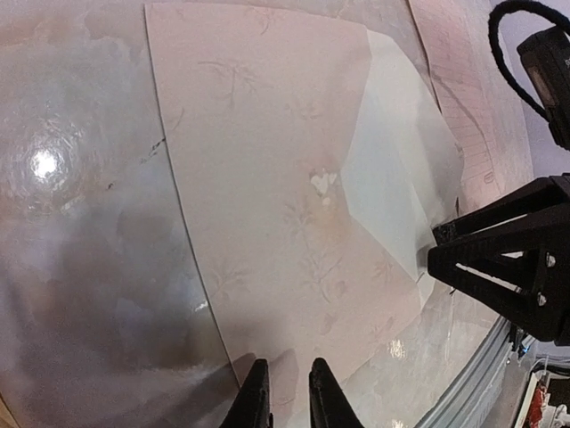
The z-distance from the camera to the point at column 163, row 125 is 0.087 metres.
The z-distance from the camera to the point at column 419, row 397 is 0.173 metres.
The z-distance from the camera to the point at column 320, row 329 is 0.121 metres.
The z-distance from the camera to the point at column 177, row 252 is 0.089 metres.
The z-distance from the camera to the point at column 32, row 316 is 0.062 metres.
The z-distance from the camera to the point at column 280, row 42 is 0.114 metres.
